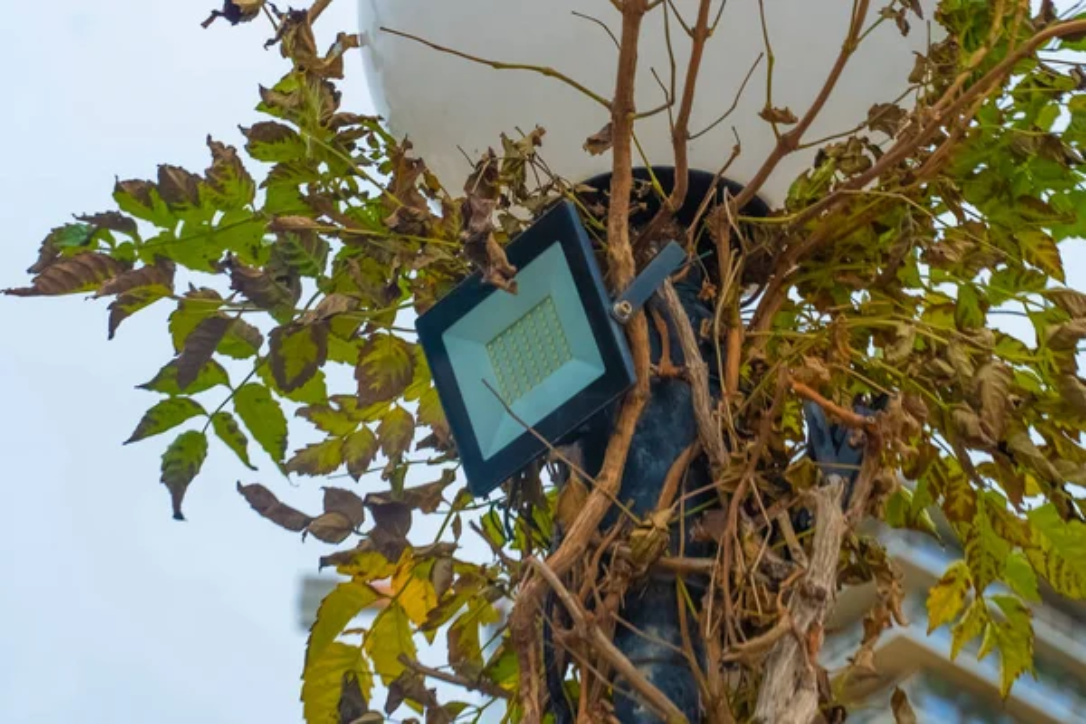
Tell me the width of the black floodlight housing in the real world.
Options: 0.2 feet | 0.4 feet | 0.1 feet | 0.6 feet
0.6 feet
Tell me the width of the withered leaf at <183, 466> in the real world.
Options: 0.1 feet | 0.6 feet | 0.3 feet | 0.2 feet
0.1 feet
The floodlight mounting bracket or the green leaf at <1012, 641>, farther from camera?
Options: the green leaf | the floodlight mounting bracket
the green leaf
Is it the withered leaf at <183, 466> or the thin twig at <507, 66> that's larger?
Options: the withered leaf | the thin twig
the thin twig
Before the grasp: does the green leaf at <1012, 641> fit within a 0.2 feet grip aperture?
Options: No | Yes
Yes
